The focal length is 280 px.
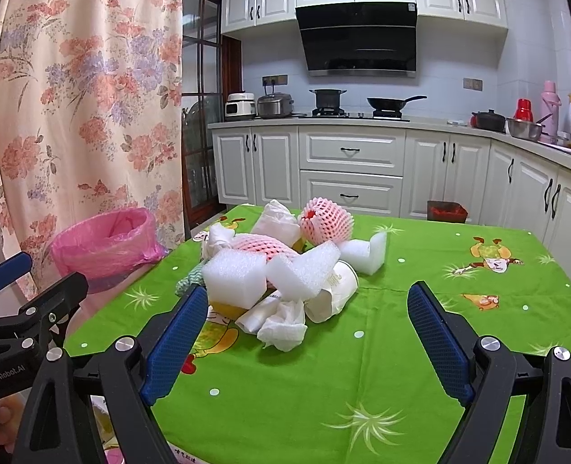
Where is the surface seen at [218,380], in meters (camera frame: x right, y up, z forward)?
(-0.078, -0.167, 0.275)

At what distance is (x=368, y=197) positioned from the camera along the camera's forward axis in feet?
6.065

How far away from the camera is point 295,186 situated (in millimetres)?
2039

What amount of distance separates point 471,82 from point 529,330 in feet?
7.341

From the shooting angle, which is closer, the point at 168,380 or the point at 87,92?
the point at 168,380

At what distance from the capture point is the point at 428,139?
152.8cm

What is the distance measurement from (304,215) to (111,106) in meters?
0.613

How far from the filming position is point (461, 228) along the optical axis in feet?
1.829

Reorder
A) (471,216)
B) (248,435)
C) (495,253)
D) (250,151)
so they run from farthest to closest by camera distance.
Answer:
(250,151) > (471,216) > (495,253) > (248,435)

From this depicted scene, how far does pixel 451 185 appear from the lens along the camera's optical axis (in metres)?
1.576

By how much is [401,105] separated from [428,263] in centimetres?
167.2

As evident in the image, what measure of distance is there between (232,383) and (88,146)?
661 mm

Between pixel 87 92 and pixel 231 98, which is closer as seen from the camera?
pixel 87 92

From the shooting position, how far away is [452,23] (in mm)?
1313

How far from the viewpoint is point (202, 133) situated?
2.329m

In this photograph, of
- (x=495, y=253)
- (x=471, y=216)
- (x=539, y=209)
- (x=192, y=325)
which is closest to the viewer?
(x=192, y=325)

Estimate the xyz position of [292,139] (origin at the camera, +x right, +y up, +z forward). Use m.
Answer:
(0.047, 0.657, 1.897)

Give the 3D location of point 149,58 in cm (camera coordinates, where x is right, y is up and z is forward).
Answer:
(-44.3, 53.2, 67.7)

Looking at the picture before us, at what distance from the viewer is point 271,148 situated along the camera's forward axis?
1.987 metres

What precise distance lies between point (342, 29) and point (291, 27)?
46.7 cm

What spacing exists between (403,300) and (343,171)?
62.32 inches

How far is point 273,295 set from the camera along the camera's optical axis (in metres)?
0.369

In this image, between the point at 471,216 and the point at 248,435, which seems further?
the point at 471,216
